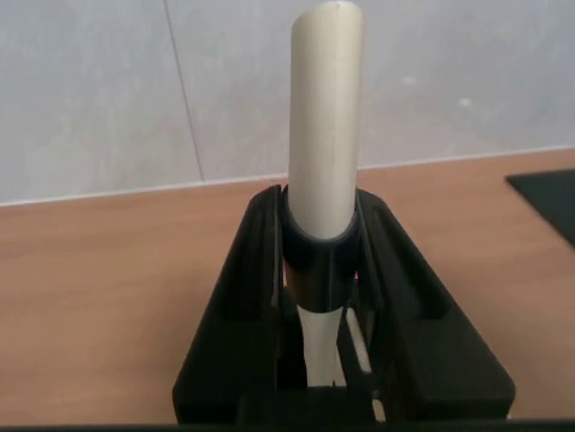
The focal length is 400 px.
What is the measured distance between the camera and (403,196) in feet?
2.119

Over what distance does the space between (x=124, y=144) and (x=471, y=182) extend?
1.952 ft

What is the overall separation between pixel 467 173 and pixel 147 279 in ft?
1.854

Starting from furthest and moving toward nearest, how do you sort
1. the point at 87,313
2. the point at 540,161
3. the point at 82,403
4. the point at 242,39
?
the point at 540,161, the point at 242,39, the point at 87,313, the point at 82,403

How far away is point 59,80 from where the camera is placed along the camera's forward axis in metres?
0.576

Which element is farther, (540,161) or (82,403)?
(540,161)

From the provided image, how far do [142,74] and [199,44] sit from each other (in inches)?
3.82

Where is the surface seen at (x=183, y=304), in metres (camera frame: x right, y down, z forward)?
(-0.123, 0.105, 0.463)

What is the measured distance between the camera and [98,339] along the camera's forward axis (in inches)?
16.78

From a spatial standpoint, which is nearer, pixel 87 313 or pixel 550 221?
pixel 87 313

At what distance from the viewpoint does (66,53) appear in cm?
55.6

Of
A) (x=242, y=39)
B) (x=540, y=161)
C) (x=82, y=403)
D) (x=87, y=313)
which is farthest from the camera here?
(x=540, y=161)

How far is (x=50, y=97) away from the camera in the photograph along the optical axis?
0.588 metres

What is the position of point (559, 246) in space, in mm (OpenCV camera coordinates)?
(387, 44, 552)

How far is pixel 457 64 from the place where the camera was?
0.653m

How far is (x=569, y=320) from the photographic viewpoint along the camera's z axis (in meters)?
0.451

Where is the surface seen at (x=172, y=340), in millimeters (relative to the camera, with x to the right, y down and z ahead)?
(-125, 136, 424)

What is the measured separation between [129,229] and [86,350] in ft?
0.659

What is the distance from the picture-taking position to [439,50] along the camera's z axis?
2.079 feet

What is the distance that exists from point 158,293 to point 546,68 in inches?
28.97

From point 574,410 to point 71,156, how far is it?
29.62 inches

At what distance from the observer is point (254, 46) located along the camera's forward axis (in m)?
0.587

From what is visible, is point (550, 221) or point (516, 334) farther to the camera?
point (550, 221)
